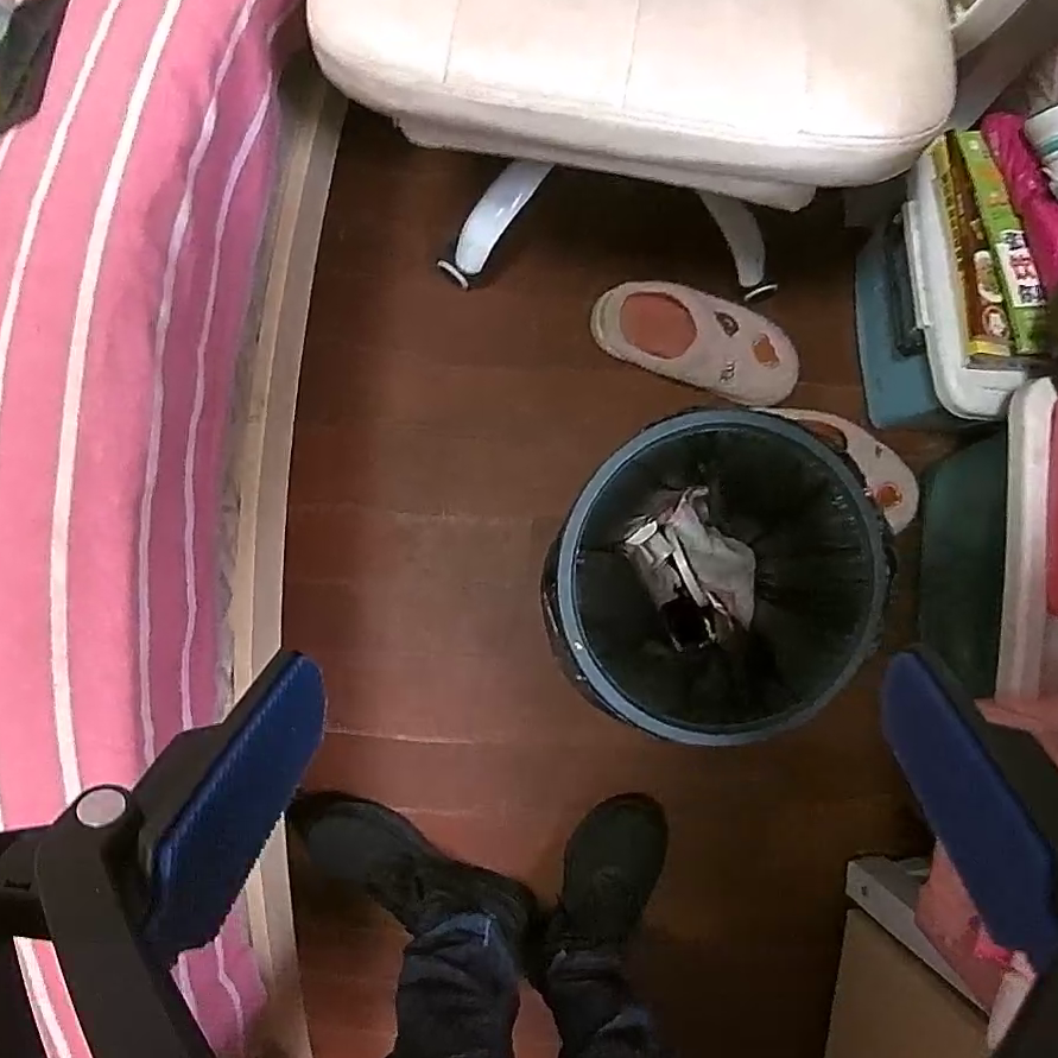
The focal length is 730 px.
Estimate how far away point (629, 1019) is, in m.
0.538
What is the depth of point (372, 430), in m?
0.860
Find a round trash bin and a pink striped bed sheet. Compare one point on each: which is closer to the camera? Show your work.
Round trash bin: at (781, 492), depth ≈ 63.9 cm
Pink striped bed sheet: at (23, 626), depth ≈ 33.5 cm
Comparison: 33.5 < 63.9
Closer: pink striped bed sheet
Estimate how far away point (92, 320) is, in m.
0.377
